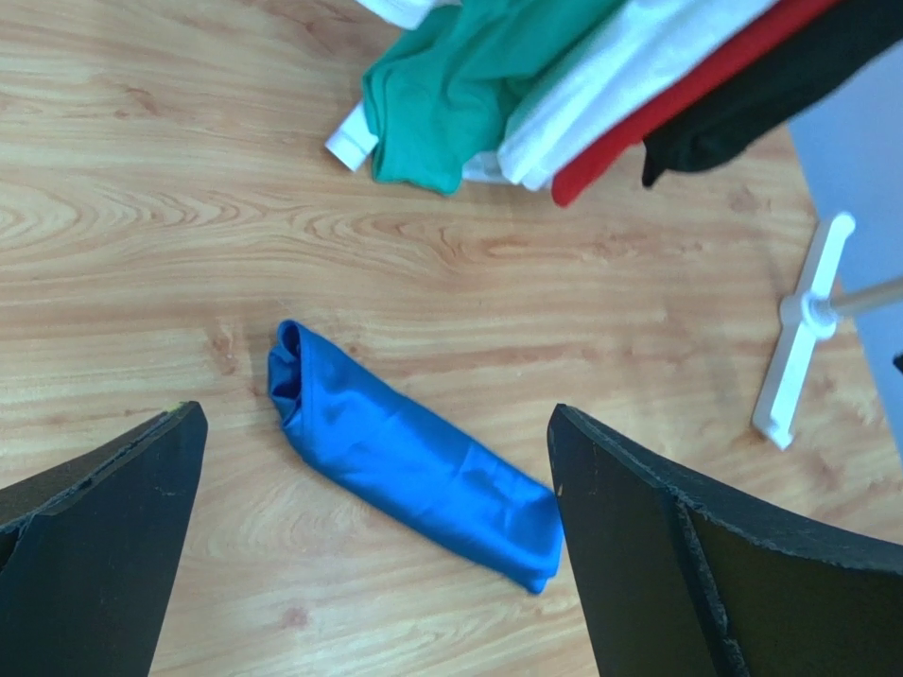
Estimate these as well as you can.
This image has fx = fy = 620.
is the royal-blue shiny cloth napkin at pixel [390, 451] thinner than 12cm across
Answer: yep
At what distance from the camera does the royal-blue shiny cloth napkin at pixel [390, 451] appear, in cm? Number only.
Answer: 38
